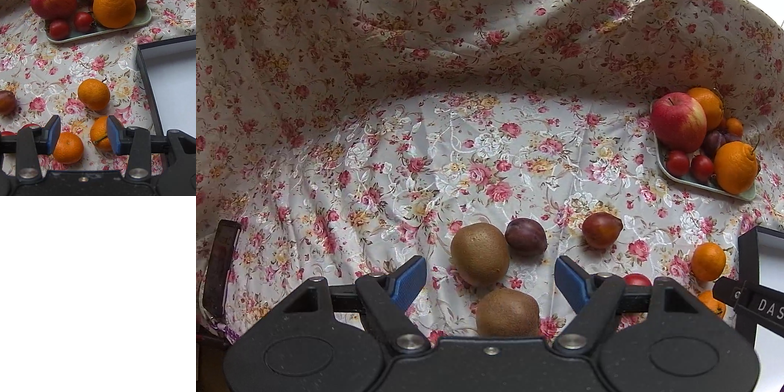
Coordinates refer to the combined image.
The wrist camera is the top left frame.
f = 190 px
What distance is there between the green tray at <142, 23> and point <61, 55>? No need to be exact.
Answer:
roughly 0.14 meters
Depth of point <123, 91> from the viewer? No need to be exact.
Answer:
roughly 0.26 meters
Which of point <154, 140> and the green tray at <142, 23> is at the greater distance from the camera?
Answer:
the green tray at <142, 23>
What's the 3D distance point <123, 91> to point <154, 140>? No need to be exact.
Answer:
roughly 0.17 meters
What's the range from the camera to point <61, 55>? No need to be exact.
Answer:
roughly 0.29 meters
Does the gap between the lens and point <138, 107> exceed 0.1 meters?
Answer:
yes
